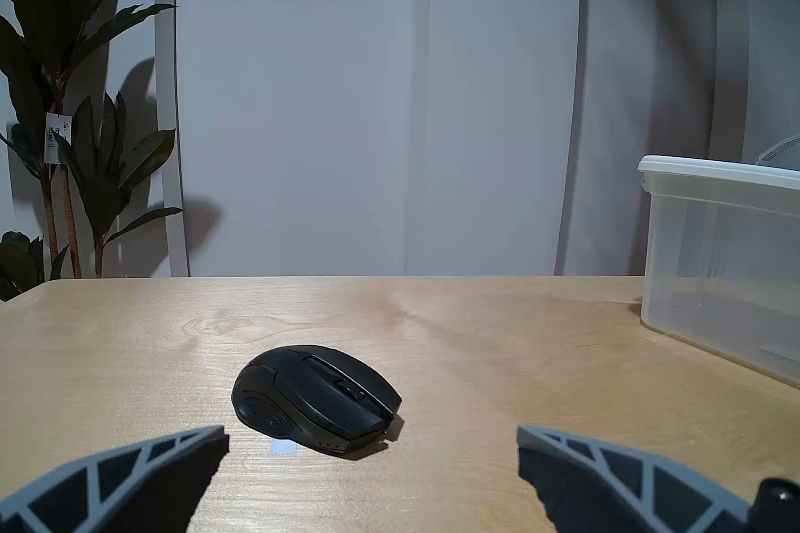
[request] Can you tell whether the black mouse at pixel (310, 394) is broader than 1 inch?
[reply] yes
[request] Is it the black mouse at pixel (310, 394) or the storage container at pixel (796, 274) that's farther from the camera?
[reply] the storage container
